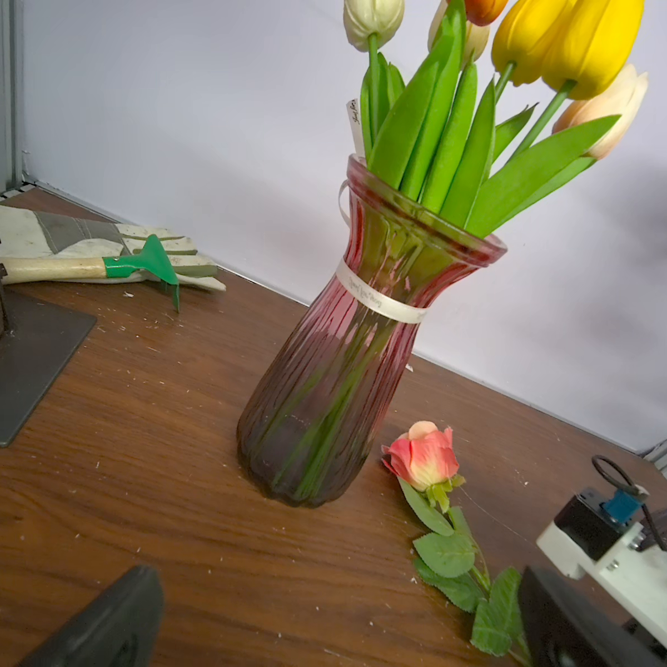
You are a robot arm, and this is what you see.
Q: Along the gripper's forward direction, how far do the fingertips have left to the yellow tulip at pixel 588,54 in cm? Digits only.
A: 14.4
Q: With 30 cm more along my pointing direction, would I still be short of the tulip stem at pixel 570,84?
A: No
Q: Does reaching the yellow tulip at pixel 588,54 mean moving the hand left or right?
A: right
Q: Does the tulip stem at pixel 570,84 lie left or right of the jaws?
A: right
